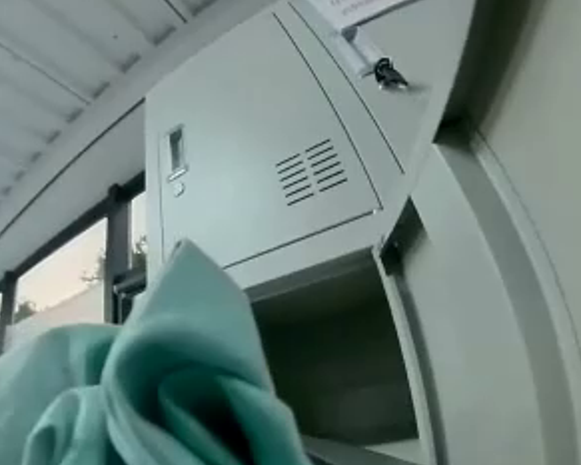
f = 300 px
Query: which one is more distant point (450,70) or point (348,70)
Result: That would be point (348,70).
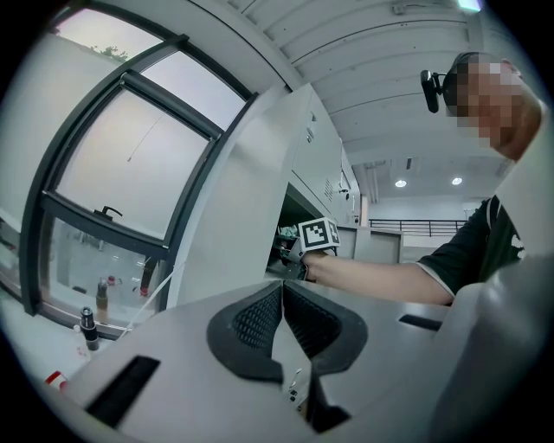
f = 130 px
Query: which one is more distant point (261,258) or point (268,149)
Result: That would be point (268,149).
